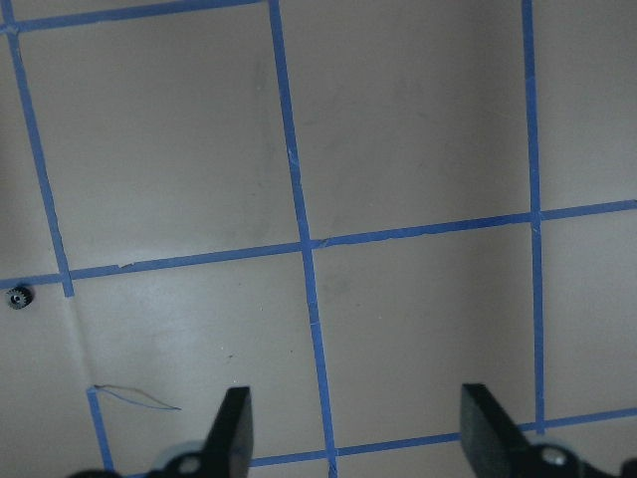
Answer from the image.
Q1. how far is the small dark bearing gear at (18, 298) in front of gripper along the direction its pointing
Use m. Format: JSON
A1. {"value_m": 0.304}

Q2. Right or left: which way to slide the gripper toward the small dark bearing gear at (18, 298)? Format: JSON
A2. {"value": "left"}

